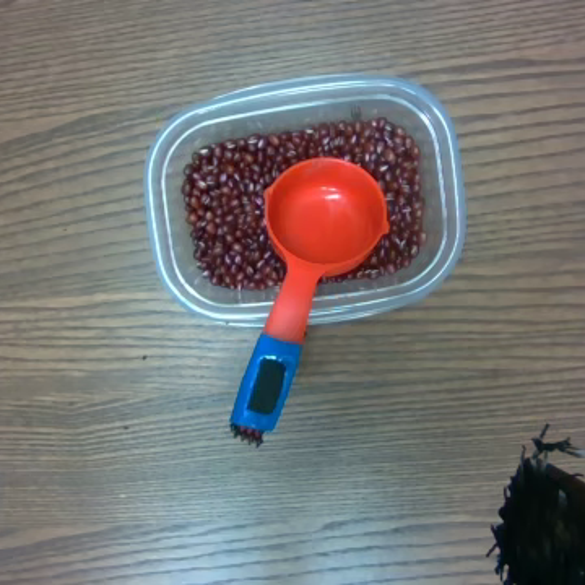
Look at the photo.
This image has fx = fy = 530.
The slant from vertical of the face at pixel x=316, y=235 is 62°.
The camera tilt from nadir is 5°.
